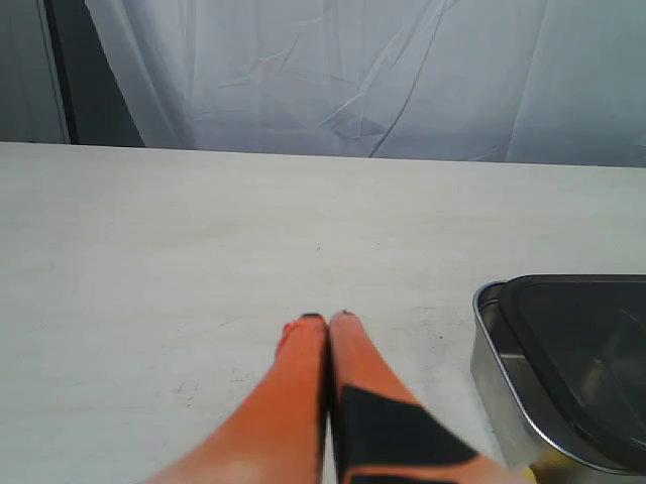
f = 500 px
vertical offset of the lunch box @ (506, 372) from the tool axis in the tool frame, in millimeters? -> down by 113
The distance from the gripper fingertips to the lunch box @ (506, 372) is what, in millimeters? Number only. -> 207
